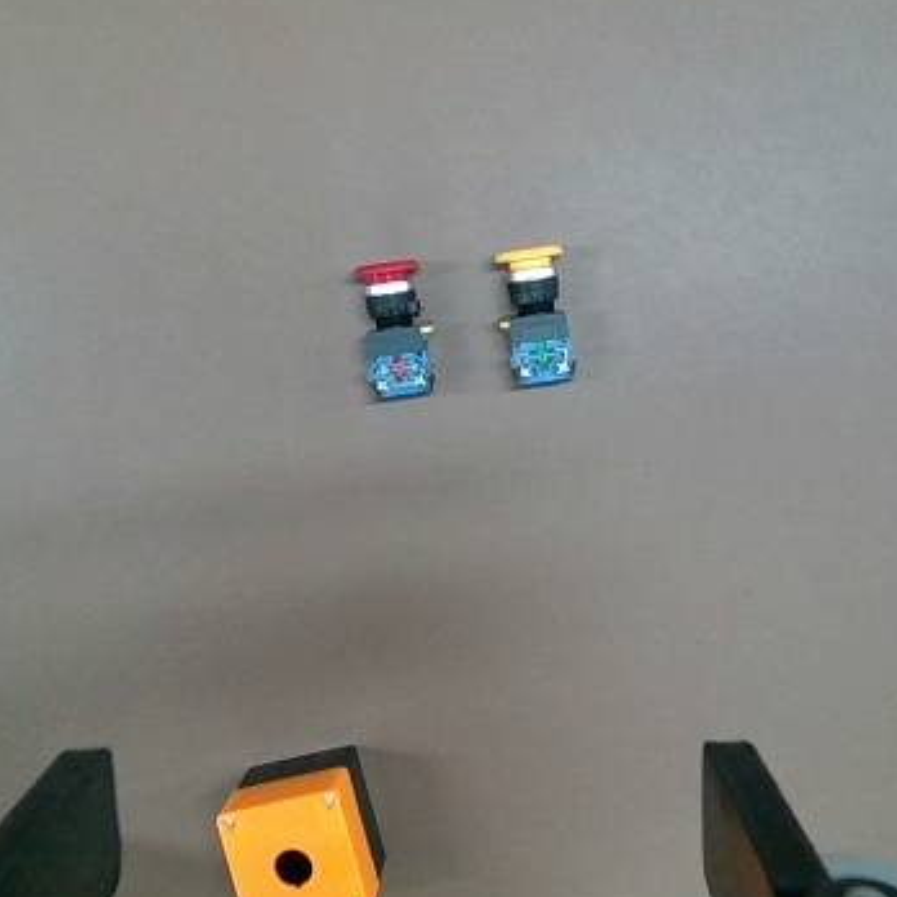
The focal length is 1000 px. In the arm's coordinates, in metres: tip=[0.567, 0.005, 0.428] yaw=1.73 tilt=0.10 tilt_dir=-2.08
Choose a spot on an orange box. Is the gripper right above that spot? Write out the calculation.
Orange box: pixel (300, 844)
Spot straight below the gripper: (509, 462)
Offset right in the picture ~ -0.117 m
Offset up in the picture ~ -0.205 m
Picture right, in the arm's axes = (cos(yaw), sin(yaw)) = (cos(1.73), sin(1.73)) = (-0.159, 0.987)
Picture up, in the arm's axes = (-sin(yaw), cos(yaw)) = (-0.987, -0.159)
Move = offset right * picture right + offset up * picture up = -0.117 * (-0.159, 0.987) + (-0.205) * (-0.987, -0.159) = (0.221, -0.083) m
Target = tip + move = (0.567, 0.005) + (0.221, -0.083) = (0.788, -0.078) m
Distance to move = sqrt(0.221**2 + (-0.083)**2) = 0.236 m
Lined up (within 0.02 m)? 0.236 >= 0.02, so no
